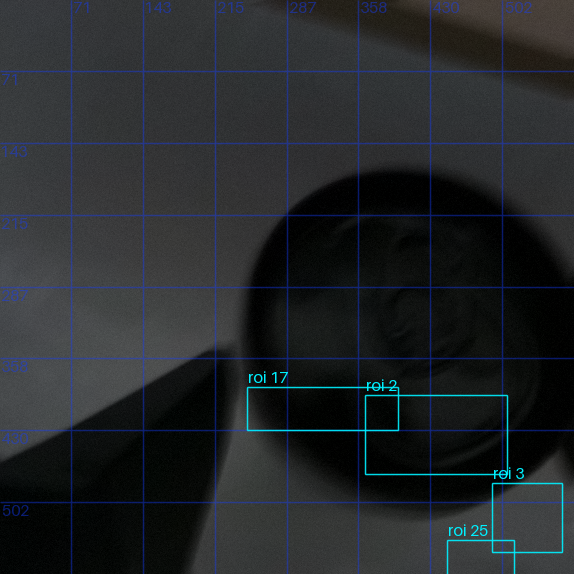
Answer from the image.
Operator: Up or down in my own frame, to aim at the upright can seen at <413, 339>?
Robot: up
